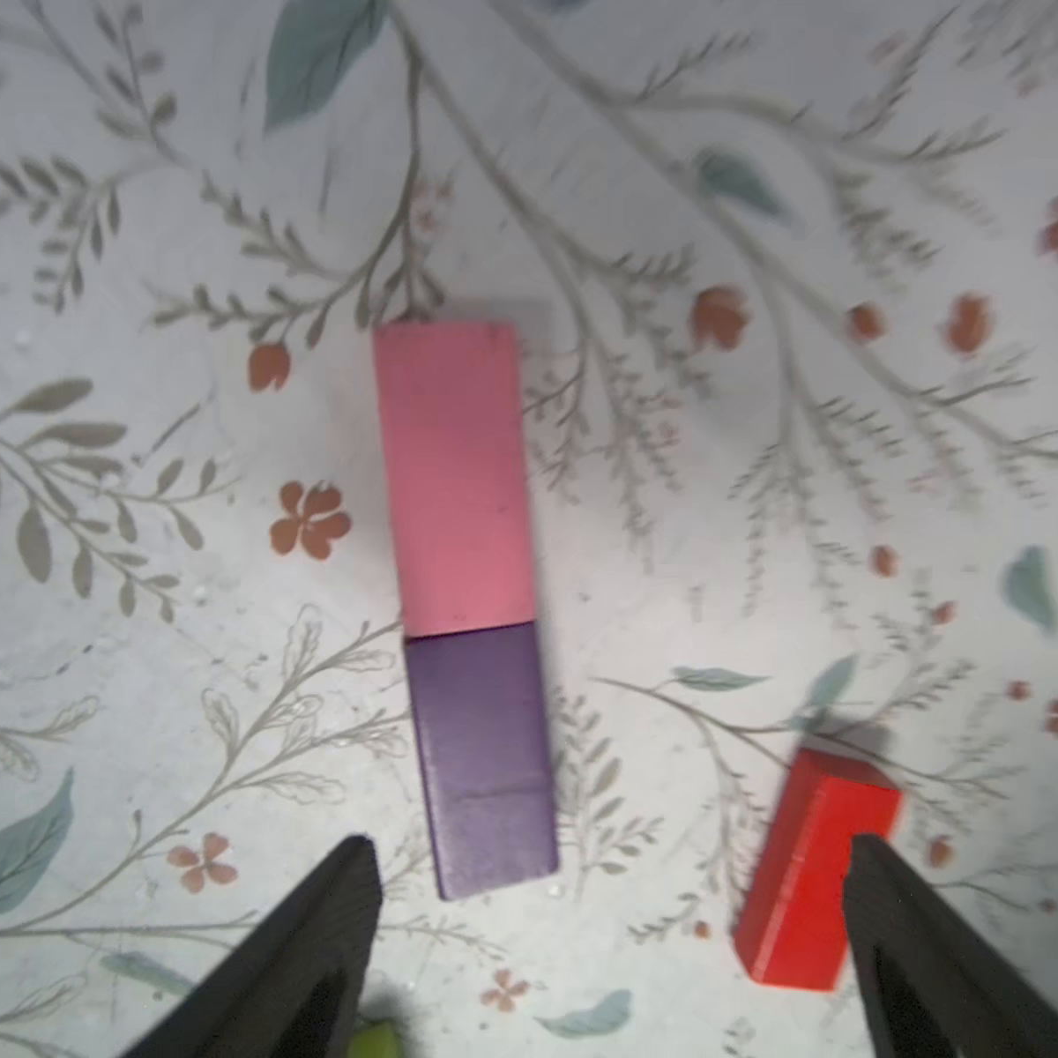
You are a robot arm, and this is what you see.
Edge to edge, the purple block at (484, 759) spans 0.03 meters.
The distance from the camera to the purple block at (484, 759) comes out to 0.13 meters.
Comparing how far the pink block at (451, 477) and the red block at (807, 869) are from the camera, the nearer is the pink block.
Straight-line distance, the pink block at (451, 477) to the purple block at (484, 759): 0.06 meters.
